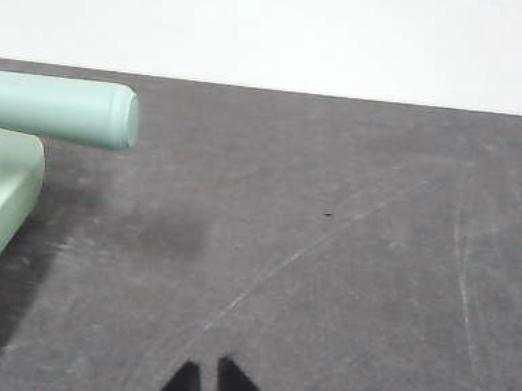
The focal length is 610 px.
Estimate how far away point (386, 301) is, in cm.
37.3
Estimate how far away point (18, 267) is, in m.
0.369
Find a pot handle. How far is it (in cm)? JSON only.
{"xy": [96, 113], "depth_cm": 28.7}
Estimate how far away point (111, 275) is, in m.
0.371
